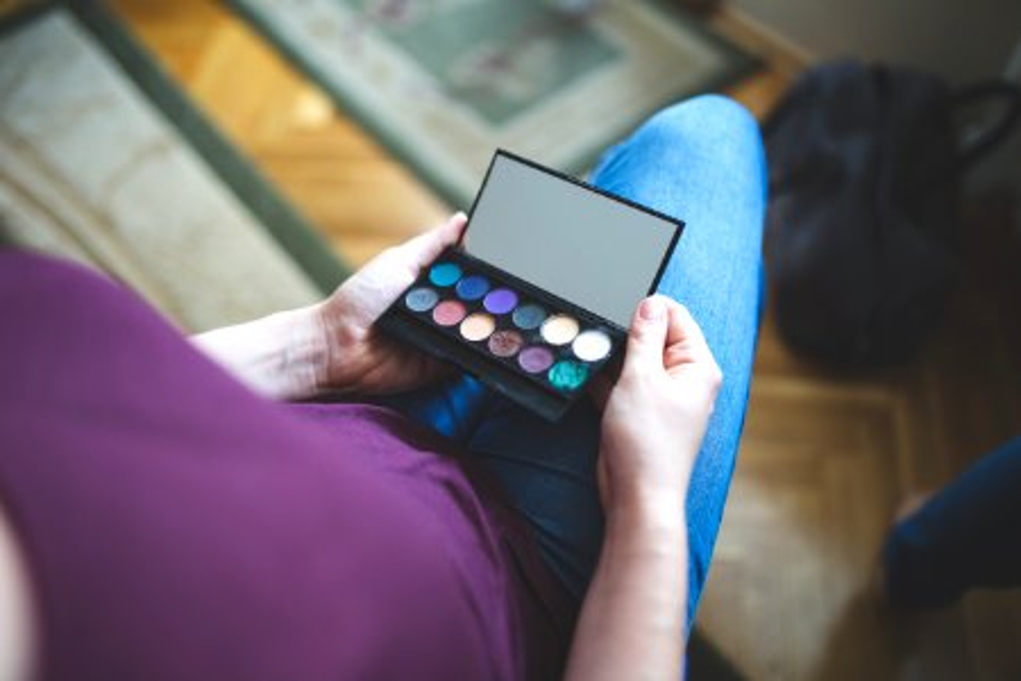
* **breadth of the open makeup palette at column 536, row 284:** 0.122 m
